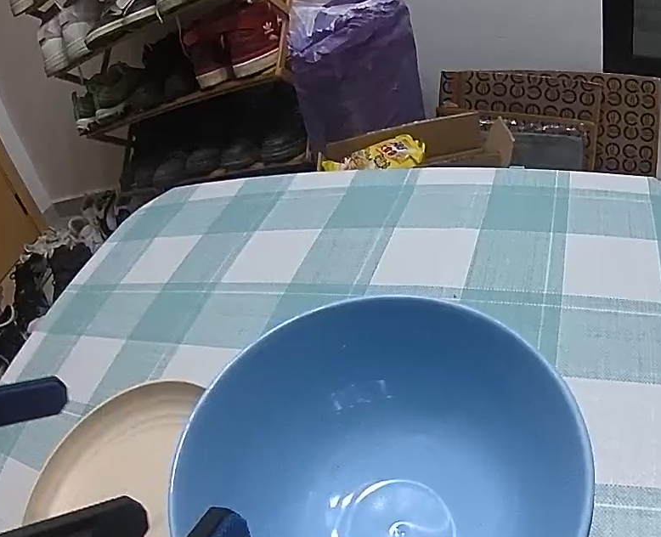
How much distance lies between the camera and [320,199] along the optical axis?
0.551 metres

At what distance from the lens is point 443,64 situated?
114.2 cm

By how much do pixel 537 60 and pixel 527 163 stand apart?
25.1cm

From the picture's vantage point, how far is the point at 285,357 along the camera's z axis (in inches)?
9.77

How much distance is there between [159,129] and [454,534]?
1.446m

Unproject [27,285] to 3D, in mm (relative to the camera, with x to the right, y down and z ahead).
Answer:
(-1016, 0, 1523)

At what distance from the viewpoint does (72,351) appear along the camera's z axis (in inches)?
19.29

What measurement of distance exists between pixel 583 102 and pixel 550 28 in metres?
0.185

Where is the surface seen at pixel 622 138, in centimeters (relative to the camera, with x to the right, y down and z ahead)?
(61.3, -31.3, 99.7)

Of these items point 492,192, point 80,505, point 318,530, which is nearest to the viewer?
point 318,530

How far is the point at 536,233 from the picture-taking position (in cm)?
41.2

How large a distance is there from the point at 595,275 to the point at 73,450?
16.28 inches

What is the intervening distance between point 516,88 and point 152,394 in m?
1.011

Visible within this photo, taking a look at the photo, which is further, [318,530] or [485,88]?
[485,88]

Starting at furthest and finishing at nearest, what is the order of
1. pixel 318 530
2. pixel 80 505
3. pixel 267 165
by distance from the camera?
pixel 267 165
pixel 80 505
pixel 318 530

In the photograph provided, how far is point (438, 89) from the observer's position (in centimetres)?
115.5

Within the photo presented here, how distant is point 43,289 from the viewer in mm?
1547

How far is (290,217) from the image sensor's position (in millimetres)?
538

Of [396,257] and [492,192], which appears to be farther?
[492,192]

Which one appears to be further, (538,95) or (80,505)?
(538,95)

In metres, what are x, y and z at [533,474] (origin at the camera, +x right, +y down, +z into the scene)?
(0.083, 0.086, 0.194)

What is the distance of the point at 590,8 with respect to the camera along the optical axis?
0.923 meters

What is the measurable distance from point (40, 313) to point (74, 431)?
130.1 centimetres
